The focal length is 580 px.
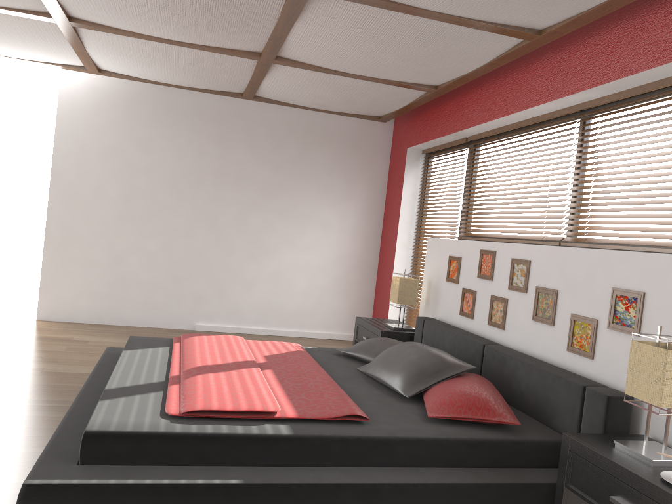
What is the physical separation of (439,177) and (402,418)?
3.29 meters

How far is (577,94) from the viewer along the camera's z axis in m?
3.40

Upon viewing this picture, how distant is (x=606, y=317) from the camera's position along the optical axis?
2822mm

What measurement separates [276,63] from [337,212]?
7.36ft

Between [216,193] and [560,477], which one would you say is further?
[216,193]

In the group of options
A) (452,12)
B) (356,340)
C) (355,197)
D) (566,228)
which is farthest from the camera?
(355,197)

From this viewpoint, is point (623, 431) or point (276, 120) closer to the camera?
point (623, 431)

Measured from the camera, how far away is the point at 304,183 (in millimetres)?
6210

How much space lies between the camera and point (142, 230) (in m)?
5.82

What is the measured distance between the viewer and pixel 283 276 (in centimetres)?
621

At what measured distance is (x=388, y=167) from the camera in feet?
21.1

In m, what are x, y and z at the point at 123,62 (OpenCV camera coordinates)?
(-1.74, -1.54, 4.74)

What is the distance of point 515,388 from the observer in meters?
3.17

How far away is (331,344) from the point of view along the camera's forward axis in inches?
239

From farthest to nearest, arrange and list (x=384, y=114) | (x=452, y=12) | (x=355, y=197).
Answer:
1. (x=355, y=197)
2. (x=384, y=114)
3. (x=452, y=12)

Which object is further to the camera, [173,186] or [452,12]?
[173,186]

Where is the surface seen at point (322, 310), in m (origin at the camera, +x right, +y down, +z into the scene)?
(-0.15, 0.63, 6.33)

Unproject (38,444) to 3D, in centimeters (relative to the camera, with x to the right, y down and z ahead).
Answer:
(-139, 90, 271)

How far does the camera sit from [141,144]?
578 cm

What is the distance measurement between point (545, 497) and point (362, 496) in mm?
802

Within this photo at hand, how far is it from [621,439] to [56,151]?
5302mm

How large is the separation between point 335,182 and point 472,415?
13.0 feet

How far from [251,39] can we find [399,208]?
2641 mm
